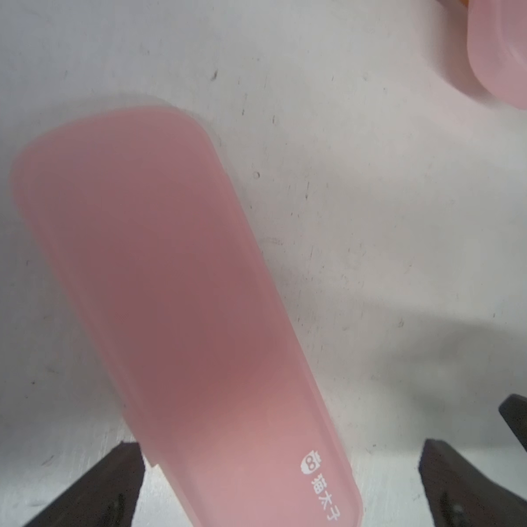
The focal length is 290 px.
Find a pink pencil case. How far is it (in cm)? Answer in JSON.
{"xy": [167, 291], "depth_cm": 13.6}
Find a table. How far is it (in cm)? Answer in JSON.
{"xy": [458, 229], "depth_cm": 22.0}
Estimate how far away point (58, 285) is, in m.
0.120
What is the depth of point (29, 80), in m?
0.118
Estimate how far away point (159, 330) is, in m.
0.135
